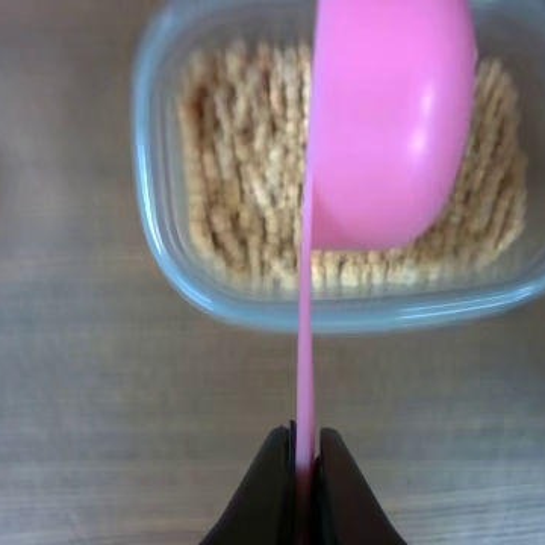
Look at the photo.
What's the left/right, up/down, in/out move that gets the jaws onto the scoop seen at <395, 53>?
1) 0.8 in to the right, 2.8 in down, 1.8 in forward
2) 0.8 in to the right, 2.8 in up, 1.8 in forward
2

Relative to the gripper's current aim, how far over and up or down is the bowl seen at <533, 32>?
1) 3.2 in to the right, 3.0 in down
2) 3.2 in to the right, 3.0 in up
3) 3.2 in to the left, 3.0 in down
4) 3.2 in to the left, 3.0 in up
2

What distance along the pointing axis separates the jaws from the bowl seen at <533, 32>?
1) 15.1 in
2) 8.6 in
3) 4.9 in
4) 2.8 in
3

